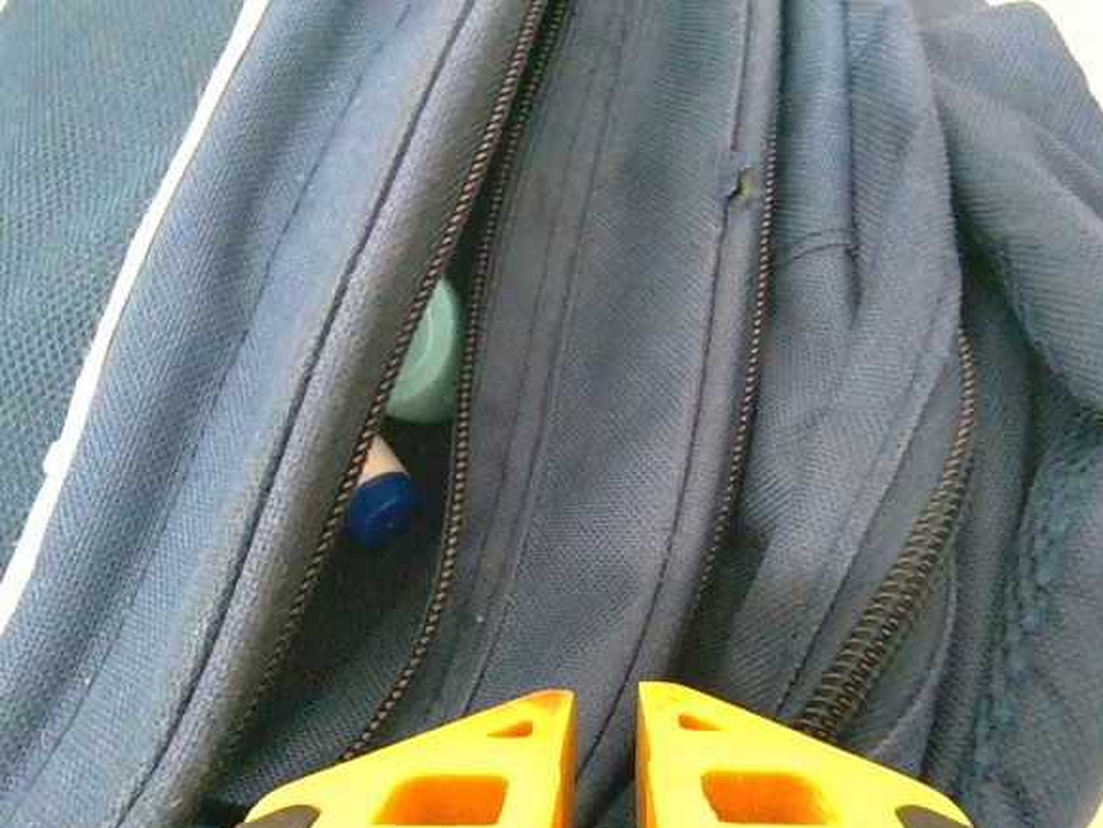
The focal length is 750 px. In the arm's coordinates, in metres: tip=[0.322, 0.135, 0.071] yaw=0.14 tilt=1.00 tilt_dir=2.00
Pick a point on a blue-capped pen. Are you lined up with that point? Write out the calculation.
Blue-capped pen: pixel (381, 499)
Where the gripper would land if it went straight down: (641, 743)
Gap right in the picture ≈ -0.035 m
Gap up in the picture ≈ 0.035 m
Picture right, in the arm's axes = (cos(yaw), sin(yaw)) = (cos(0.14), sin(0.14)) = (0.990, 0.140)
Picture up, in the arm's axes = (-sin(yaw), cos(yaw)) = (-0.140, 0.990)
Move = gap right × picture right + gap up × picture up = -0.035 × (0.990, 0.140) + 0.035 × (-0.140, 0.990) = (-0.040, 0.030) m
New position = tip + move = (0.322, 0.135) + (-0.040, 0.030) = (0.282, 0.165) m
Length of the move = √((-0.040)² + 0.030²) = 0.050 m
Lined up (within 0.02 m)? 0.050 ≥ 0.02, so no
